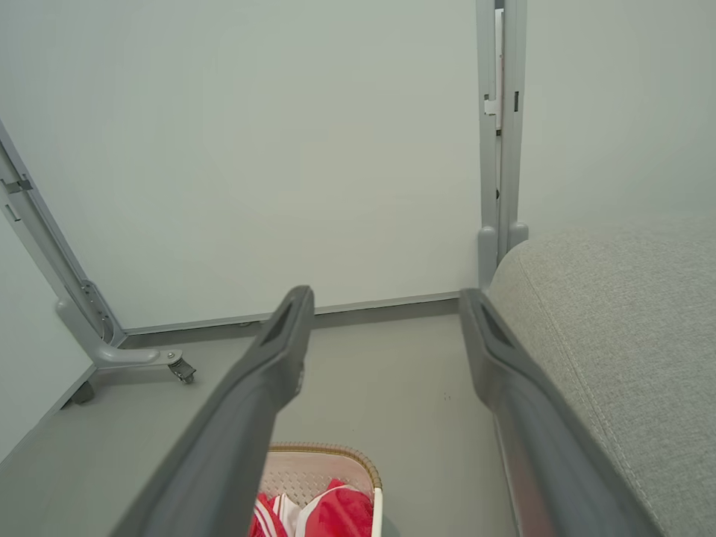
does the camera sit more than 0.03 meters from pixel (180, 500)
Yes.

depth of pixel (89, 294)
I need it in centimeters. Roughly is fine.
92 centimeters.

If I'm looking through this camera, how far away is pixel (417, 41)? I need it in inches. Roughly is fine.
25 inches.

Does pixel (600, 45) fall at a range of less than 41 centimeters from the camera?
No.

